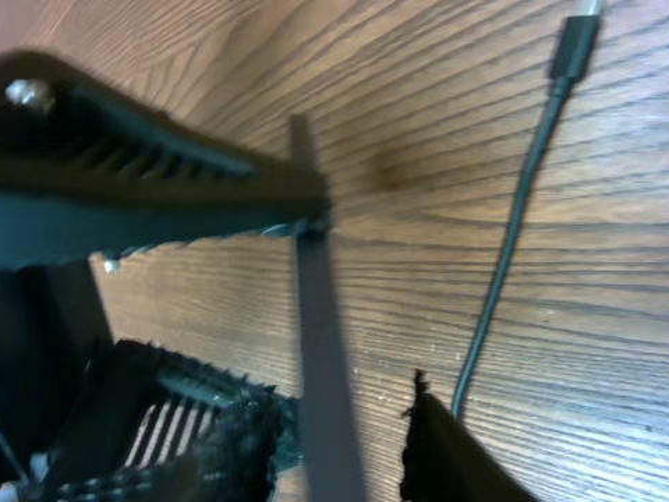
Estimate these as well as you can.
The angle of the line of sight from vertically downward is 43 deg.
